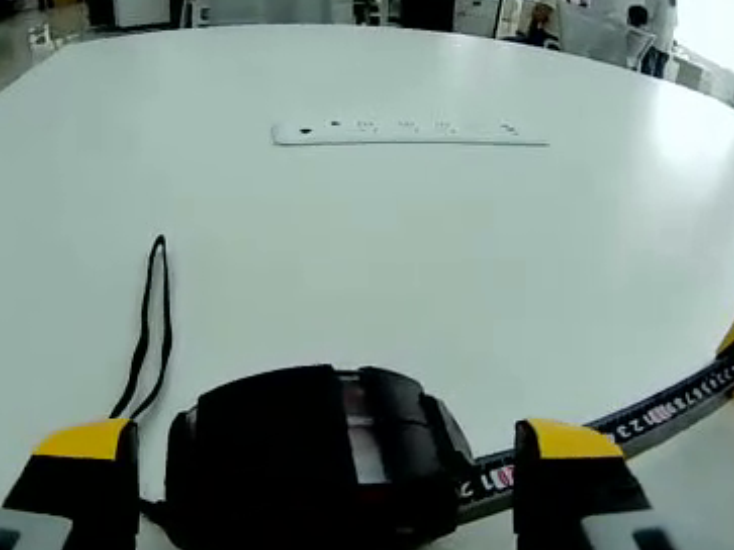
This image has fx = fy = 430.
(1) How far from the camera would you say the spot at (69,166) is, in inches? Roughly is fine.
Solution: Around 12 inches.
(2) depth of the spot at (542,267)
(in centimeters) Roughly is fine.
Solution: Maybe 27 centimeters.
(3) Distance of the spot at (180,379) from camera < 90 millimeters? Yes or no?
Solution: No
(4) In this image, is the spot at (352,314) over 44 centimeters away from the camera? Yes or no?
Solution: No
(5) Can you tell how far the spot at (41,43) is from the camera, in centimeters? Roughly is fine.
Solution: Depth: 315 centimeters.
